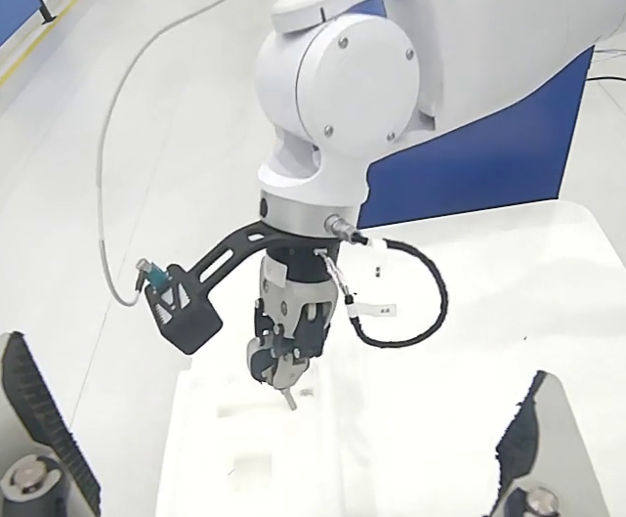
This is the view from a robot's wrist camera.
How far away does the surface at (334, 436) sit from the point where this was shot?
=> 0.489 m
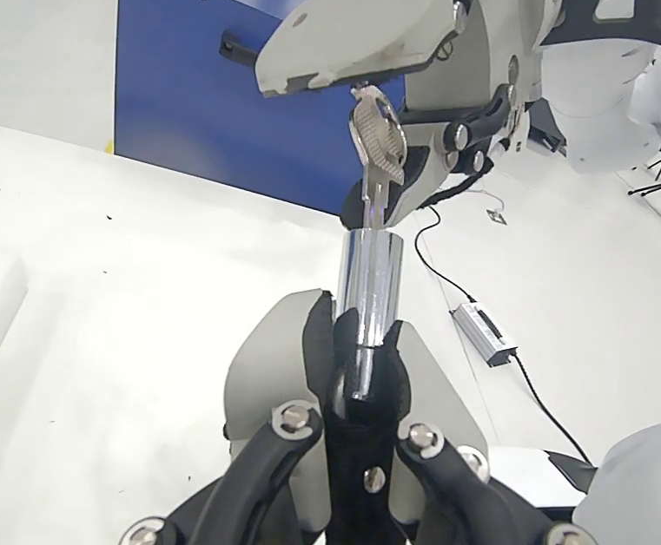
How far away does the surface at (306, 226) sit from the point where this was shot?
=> 0.634 m
